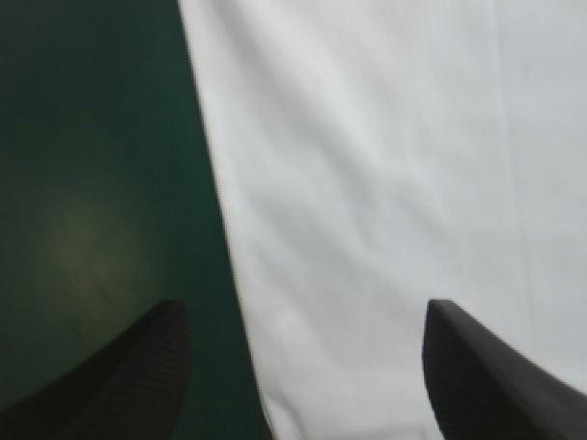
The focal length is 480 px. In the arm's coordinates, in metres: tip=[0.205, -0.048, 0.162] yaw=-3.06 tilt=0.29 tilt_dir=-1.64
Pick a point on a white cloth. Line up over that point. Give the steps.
White cloth: pixel (415, 151)
Where the gripper would land: (299, 264)
Gap right in the image ≈ 0.054 m
Gap up in the image ≈ 0.049 m
Image right, in the arm's axes = (cos(yaw), sin(yaw)) = (cos(-3.06), sin(-3.06)) = (-0.997, -0.082)
Image up, in the arm's axes = (-sin(yaw), cos(yaw)) = (0.082, -0.997)
Move = gap right · image right + gap up · image up = 0.054 · (-0.997, -0.082) + 0.049 · (0.082, -0.997) = (-0.050, -0.053) m
New position = tip + move = (0.205, -0.048) + (-0.050, -0.053) = (0.155, -0.101) m
Distance to move = √((-0.050)² + (-0.053)²) = 0.073 m
Already lined up (within 0.02 m)? 0.073 ≥ 0.02, so no
